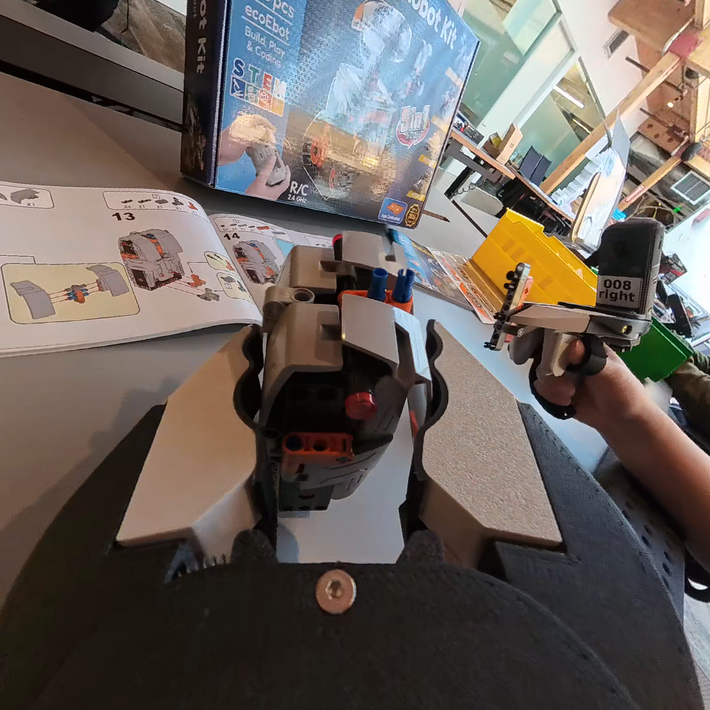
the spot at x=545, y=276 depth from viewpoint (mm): 577
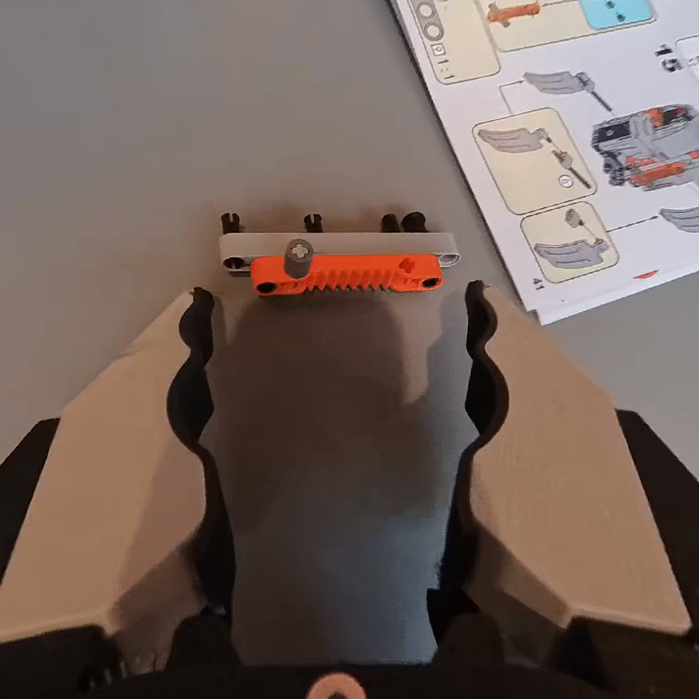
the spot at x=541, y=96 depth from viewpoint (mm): 187
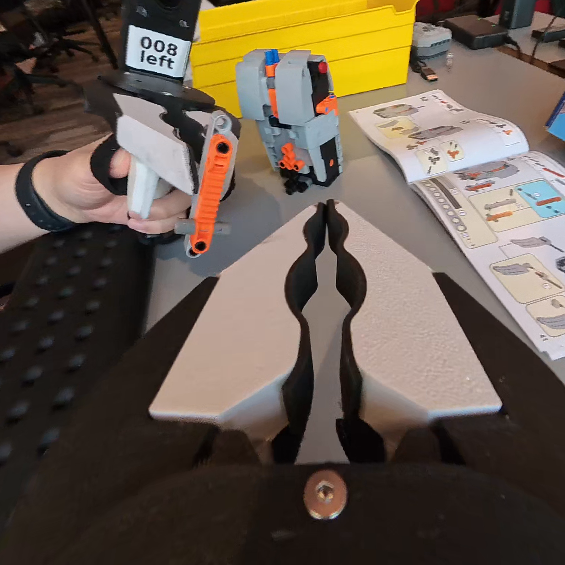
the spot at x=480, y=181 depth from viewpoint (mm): 284
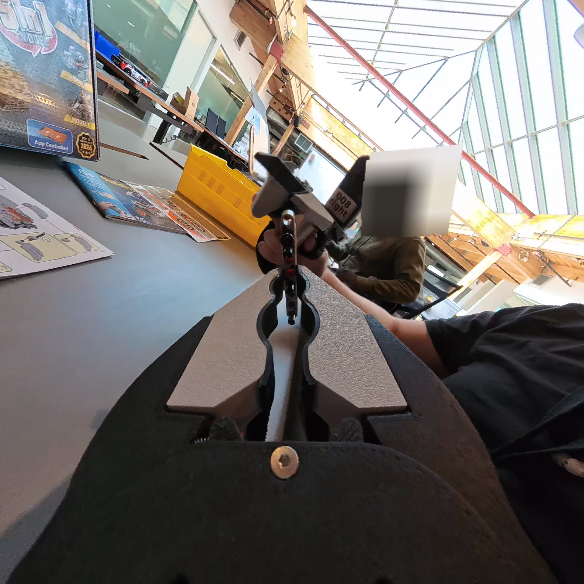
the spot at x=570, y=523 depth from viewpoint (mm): 177
